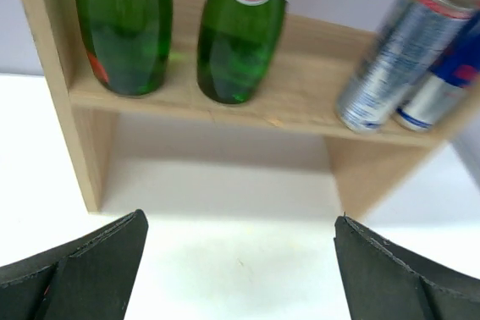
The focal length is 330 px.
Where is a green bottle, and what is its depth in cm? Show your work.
Location: (124, 13)
Endpoints: (82, 36), (170, 36)
Size in pixels = 170 − 82 = 88 px
True size ≈ 6.4 cm
Distance = focal length × true size / size in pixels = 330 × 6.4 / 88 = 24.0 cm
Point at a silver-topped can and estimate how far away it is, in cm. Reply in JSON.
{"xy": [433, 8], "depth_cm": 23.6}
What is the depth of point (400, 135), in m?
0.354
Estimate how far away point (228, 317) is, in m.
0.409
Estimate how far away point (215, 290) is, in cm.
42.3
